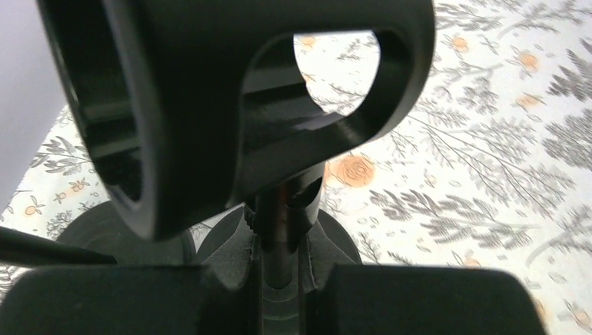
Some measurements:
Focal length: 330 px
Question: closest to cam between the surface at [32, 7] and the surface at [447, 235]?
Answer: surface at [447, 235]

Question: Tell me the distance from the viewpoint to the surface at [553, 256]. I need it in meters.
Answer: 0.219

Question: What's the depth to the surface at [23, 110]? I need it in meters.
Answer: 0.318

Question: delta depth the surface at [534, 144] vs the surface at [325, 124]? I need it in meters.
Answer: 0.182

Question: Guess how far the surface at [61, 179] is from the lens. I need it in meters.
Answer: 0.280

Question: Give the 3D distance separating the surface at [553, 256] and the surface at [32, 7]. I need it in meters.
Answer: 0.489

